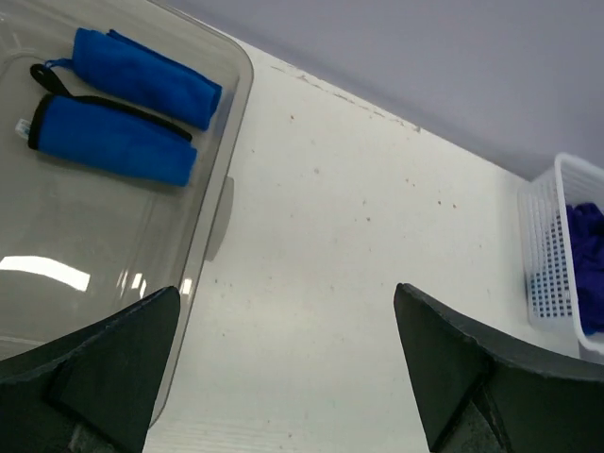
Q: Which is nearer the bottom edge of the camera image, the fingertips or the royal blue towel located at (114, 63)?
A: the fingertips
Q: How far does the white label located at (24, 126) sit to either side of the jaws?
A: 11.4 inches left
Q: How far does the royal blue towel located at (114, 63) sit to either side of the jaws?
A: 7.9 inches left
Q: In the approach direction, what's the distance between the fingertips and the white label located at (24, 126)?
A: roughly 10.1 inches
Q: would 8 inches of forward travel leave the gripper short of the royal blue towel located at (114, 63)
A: yes
